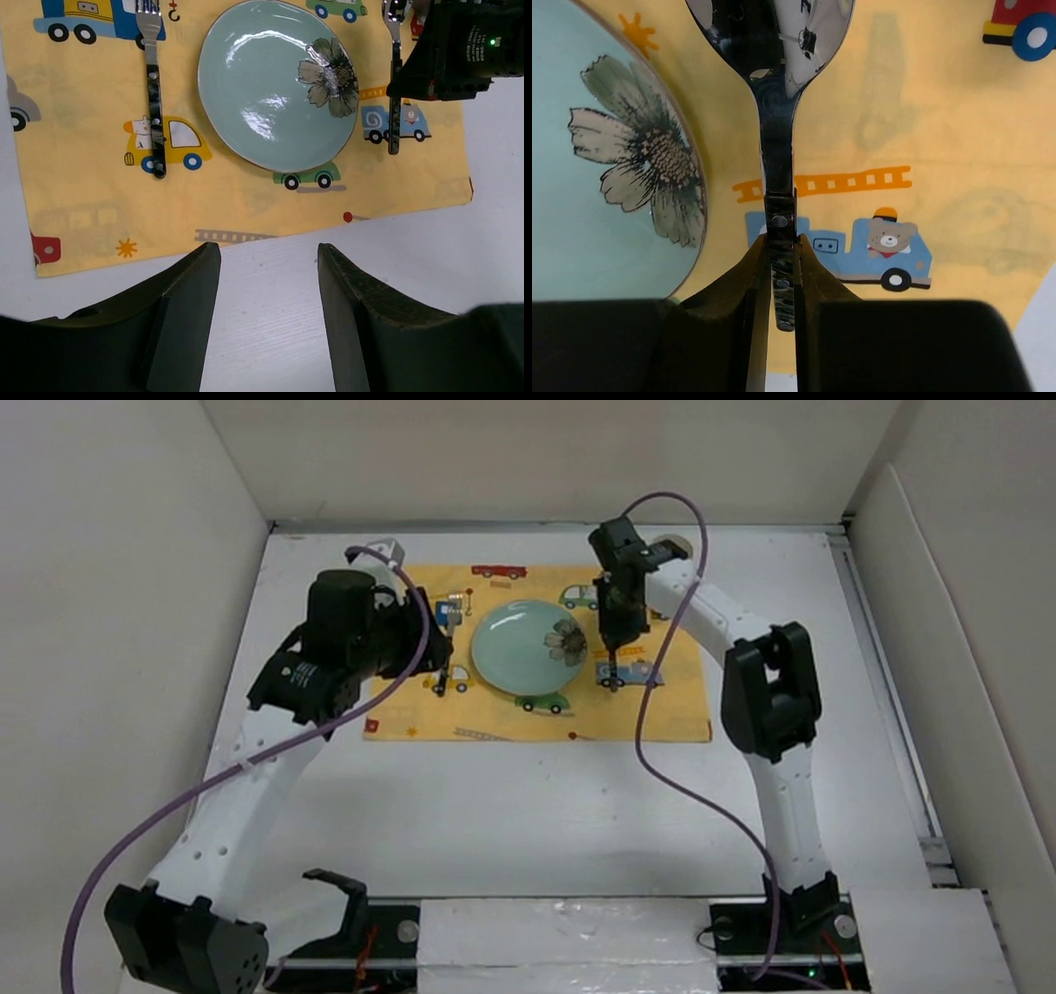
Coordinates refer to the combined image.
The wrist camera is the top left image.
Counting only the direction the gripper points, the fork at pixel 154,95 is ahead of the jaw tips by 22.8 cm.
From the hand's current position, the fork at pixel 154,95 is to the left.
